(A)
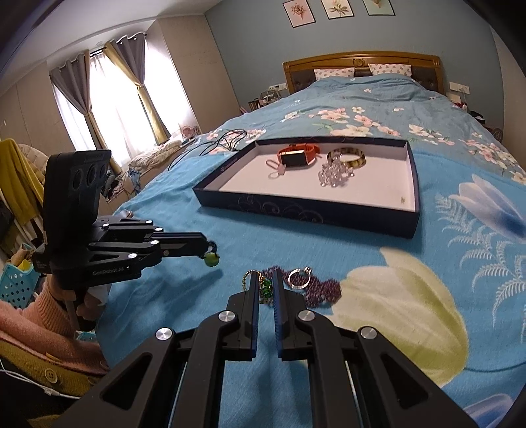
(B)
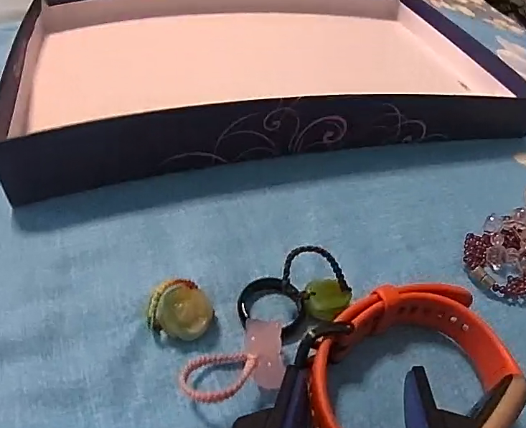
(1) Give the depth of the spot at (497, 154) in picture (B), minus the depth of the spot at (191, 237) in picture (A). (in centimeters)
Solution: 5.6
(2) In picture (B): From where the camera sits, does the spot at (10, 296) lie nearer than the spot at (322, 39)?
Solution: Yes
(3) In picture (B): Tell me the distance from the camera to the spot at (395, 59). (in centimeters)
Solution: 29.4
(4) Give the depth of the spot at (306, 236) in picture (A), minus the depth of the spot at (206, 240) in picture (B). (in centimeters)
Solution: 3.8
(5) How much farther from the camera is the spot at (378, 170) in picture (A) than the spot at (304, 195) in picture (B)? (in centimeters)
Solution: 6.5
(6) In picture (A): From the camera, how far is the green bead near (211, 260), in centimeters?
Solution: 19.2
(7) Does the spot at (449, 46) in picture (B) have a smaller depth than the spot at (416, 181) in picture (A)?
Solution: No
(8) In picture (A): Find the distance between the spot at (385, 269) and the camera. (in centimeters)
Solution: 14.2
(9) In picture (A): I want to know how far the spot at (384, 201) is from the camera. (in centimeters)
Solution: 19.9
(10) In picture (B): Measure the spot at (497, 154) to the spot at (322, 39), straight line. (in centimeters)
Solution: 14.5
